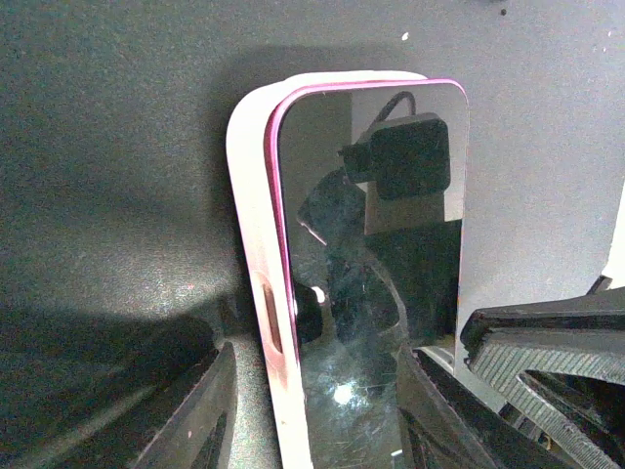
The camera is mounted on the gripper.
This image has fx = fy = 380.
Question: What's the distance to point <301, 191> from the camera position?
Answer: 83 millimeters

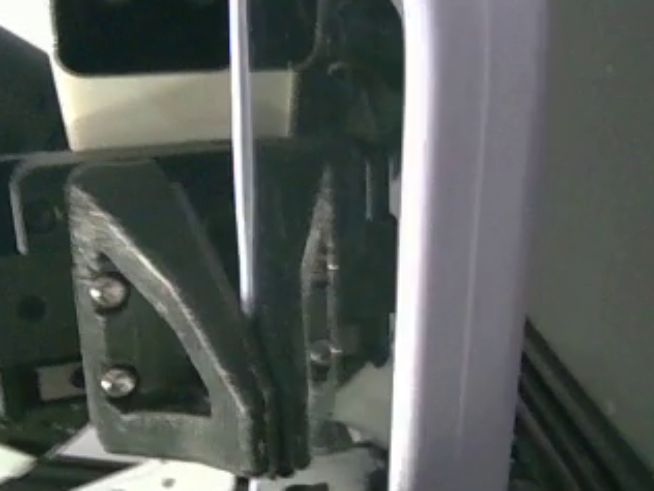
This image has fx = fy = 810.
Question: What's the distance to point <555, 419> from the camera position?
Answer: 411 millimeters

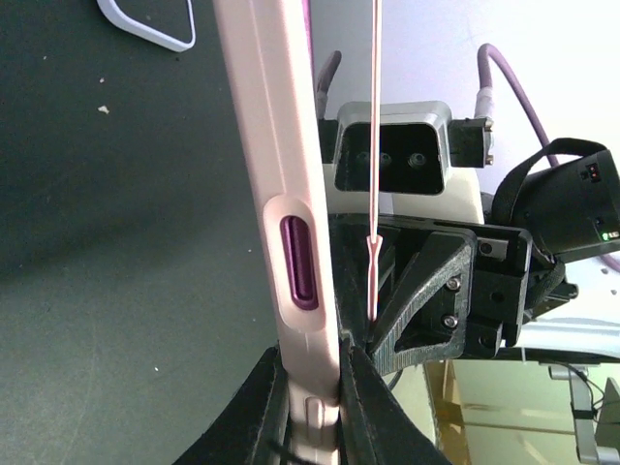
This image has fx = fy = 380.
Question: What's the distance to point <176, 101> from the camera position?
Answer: 281 millimeters

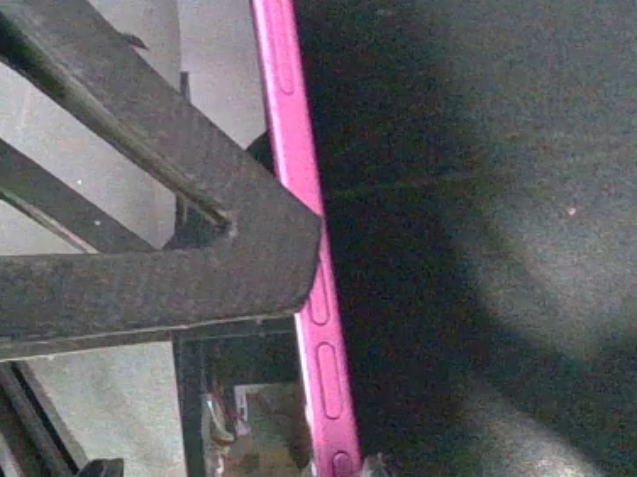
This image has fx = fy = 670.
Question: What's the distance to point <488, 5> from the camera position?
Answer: 121 millimeters

